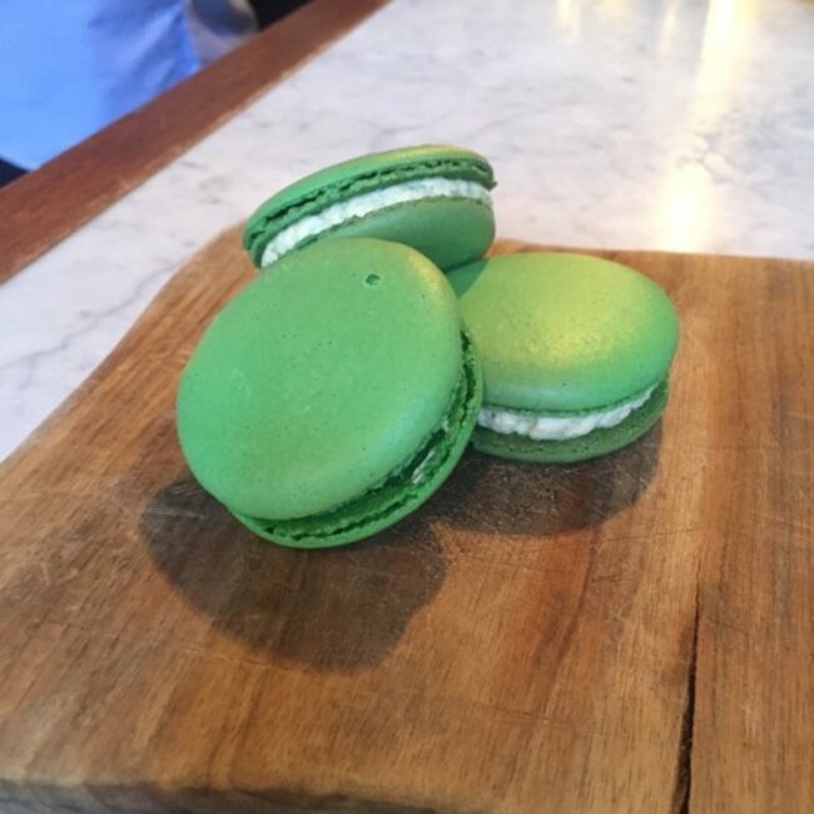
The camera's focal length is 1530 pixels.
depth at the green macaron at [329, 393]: 227 millimeters
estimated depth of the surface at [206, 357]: 242 millimeters
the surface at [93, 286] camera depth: 319 millimeters
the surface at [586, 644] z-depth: 221 millimeters
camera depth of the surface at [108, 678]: 220 millimeters
